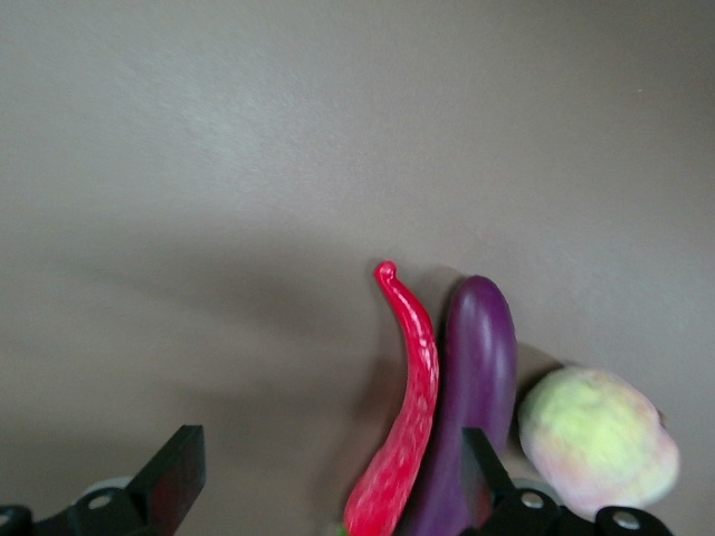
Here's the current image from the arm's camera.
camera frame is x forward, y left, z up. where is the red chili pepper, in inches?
(9.6, -0.5, -4.9)
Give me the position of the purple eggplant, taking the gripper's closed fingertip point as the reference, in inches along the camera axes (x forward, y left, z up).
(2.7, -2.9, 0.5)
